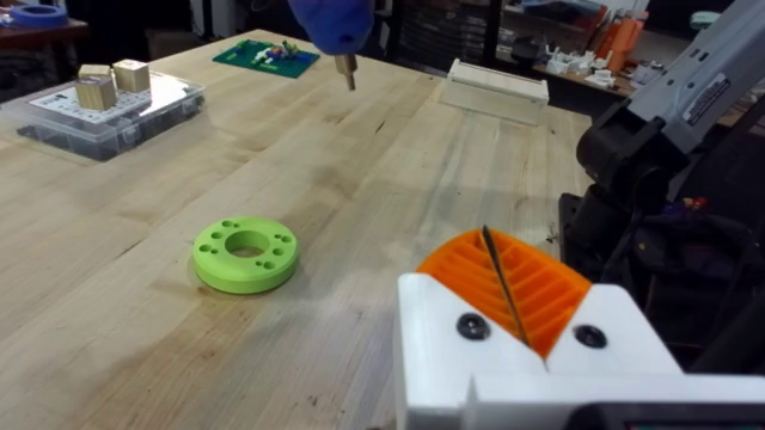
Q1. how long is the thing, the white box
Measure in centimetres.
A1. 19.3

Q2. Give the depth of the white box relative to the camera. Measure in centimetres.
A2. 82.5

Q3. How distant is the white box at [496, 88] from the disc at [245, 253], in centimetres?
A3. 61.2

